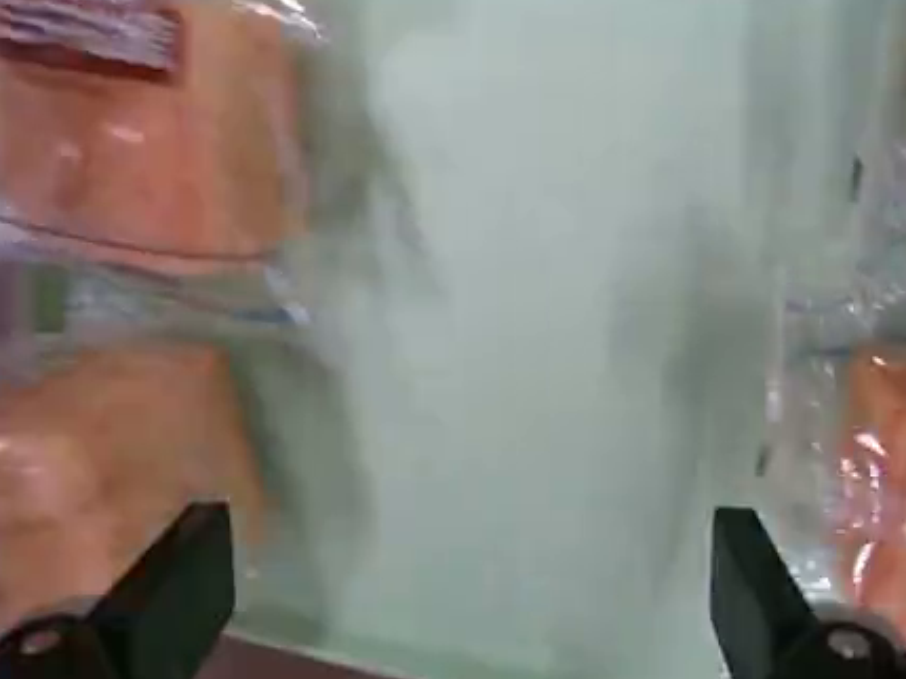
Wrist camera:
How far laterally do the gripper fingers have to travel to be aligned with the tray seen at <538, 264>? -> Just about 0.012 meters to the right.
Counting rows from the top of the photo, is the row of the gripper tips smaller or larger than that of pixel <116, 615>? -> The row number is smaller for the gripper tips.
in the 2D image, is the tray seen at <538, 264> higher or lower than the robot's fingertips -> The tray seen at <538, 264> is higher in the 2D image.
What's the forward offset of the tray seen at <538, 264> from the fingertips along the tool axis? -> That'd be 0.100 meters.
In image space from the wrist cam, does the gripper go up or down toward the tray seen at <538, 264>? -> Head up to aim at the tray seen at <538, 264>.
